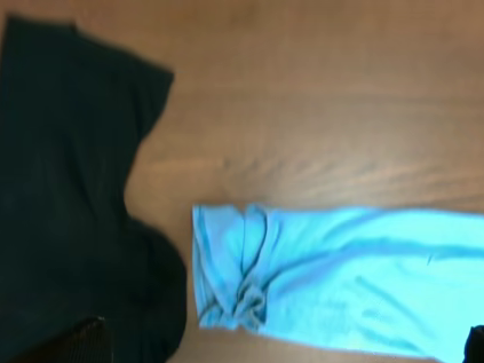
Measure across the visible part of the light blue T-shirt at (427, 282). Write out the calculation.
True span ≈ 17.6 cm
Endpoints: (415, 356), (439, 211)
Span in the image = sqrt((439 - 415)^2 + (356 - 211)^2) = 147 px
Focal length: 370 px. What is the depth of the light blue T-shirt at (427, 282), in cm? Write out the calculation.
Depth = focal length * true span / span in the image = 370 * 17.6 / 147 = 44.3 cm
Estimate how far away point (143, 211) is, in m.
0.443
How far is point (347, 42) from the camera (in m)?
0.478
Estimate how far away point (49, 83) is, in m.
0.440
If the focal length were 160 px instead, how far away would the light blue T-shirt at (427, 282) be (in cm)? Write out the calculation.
Depth = focal length * true span / span in the image = 160 * 17.6 / 147 = 19.2 cm
